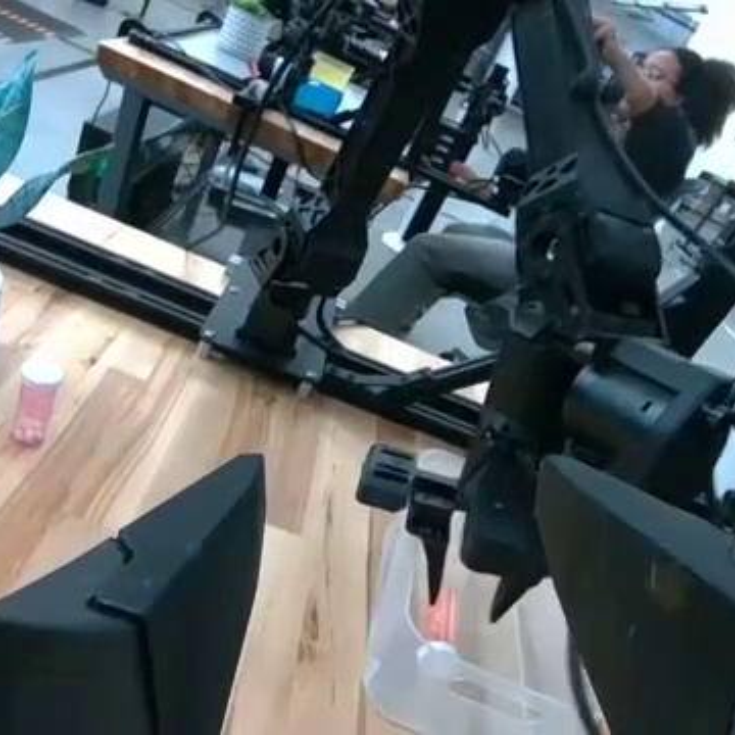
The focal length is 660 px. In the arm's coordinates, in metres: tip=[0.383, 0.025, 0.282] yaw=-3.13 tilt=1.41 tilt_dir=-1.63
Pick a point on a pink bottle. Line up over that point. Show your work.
Pink bottle: at (43, 374)
Going straight down, the gripper lands: below the image
Error right in the image ≈ -0.144 m
Error up in the image ≈ 0.306 m
Image right, in the arm's axes = (cos(yaw), sin(yaw)) = (cos(-3.13), sin(-3.13)) = (-1.000, -0.012)
Image up, in the arm's axes = (-sin(yaw), cos(yaw)) = (0.012, -1.000)
Move = error right * image right + error up * image up = -0.144 * (-1.000, -0.012) + 0.306 * (0.012, -1.000) = (0.148, -0.304) m
Goal = tip + move = (0.383, 0.025) + (0.148, -0.304) = (0.531, -0.279) m
Length of the move = sqrt(0.148^2 + (-0.304)^2) = 0.338 m
Lined up to begin with (within 0.02 m)? 0.338 >= 0.02, so no
